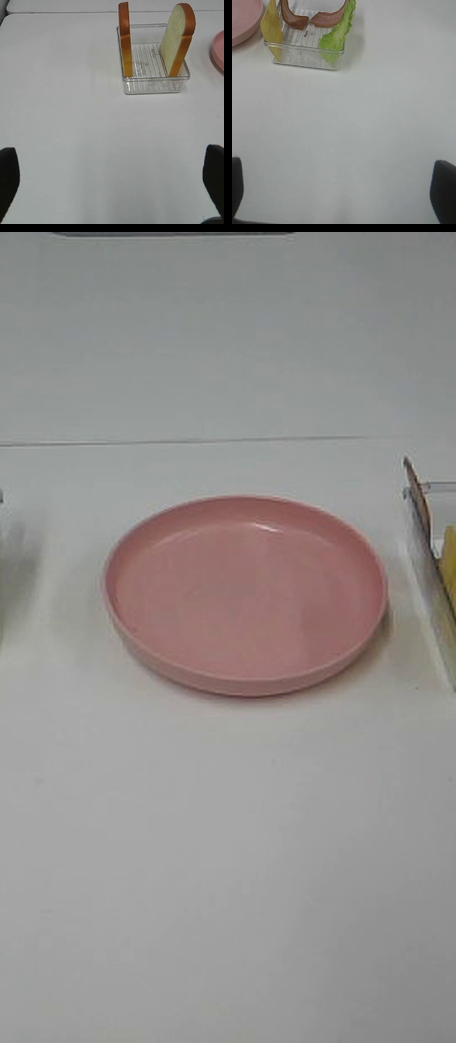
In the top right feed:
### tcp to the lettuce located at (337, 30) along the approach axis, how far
35.7 centimetres

